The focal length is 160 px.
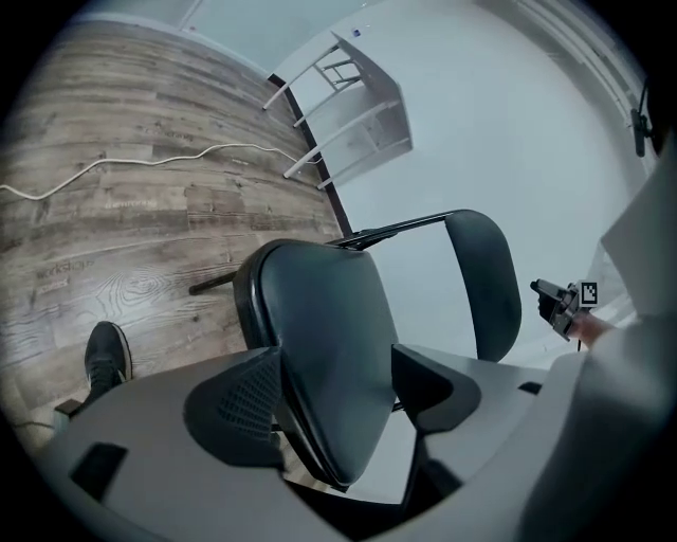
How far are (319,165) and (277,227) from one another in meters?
0.930

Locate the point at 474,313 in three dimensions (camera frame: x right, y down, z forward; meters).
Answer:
(0.384, 0.121, 0.368)

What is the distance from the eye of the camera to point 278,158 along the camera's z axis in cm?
89.6

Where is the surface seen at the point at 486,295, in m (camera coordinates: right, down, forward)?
(0.411, 0.069, 0.353)

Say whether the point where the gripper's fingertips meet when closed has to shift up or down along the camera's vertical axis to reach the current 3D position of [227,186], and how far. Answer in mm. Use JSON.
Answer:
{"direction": "up", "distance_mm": 418}

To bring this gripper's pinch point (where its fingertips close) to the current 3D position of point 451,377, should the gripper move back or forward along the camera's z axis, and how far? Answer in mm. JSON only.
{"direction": "back", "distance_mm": 69}

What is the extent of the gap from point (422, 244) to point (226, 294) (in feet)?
3.846

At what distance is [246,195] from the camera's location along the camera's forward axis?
637 millimetres

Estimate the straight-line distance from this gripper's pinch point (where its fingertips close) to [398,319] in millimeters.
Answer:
1294

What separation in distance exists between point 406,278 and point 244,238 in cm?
108.5

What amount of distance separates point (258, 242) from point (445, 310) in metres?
1.288

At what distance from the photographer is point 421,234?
1054mm

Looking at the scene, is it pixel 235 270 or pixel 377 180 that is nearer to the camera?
pixel 235 270

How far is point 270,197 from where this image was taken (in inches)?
29.89

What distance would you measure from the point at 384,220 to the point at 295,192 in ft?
2.197

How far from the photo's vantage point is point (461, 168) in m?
0.816

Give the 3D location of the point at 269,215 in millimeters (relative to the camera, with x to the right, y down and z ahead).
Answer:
(-341, -273, 721)

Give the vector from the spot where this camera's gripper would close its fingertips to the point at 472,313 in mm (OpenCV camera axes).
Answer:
(373, 69, 264)

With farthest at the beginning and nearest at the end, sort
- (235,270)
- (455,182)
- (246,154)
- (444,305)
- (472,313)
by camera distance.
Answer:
1. (444,305)
2. (455,182)
3. (246,154)
4. (235,270)
5. (472,313)

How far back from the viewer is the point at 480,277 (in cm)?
35.8

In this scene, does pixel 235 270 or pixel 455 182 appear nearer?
pixel 235 270

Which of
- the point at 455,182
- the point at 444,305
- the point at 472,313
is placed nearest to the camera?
the point at 472,313

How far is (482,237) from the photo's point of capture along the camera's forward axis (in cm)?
34.9

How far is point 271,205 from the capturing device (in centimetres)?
75.0

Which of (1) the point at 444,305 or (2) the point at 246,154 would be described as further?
(1) the point at 444,305

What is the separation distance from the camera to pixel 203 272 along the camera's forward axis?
1.392 feet

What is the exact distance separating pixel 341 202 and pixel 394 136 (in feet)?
2.115
